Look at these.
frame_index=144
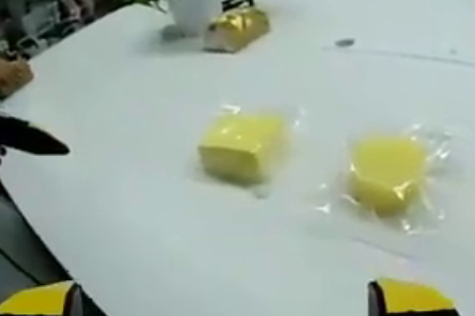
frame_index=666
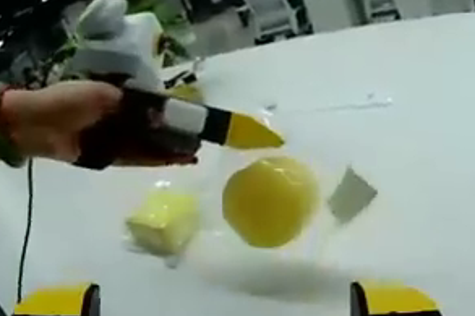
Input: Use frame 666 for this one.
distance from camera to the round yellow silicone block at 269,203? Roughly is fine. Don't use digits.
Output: two hundred seventy-four millimetres
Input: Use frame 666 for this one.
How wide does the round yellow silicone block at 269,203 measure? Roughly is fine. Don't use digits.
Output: eighty-two millimetres
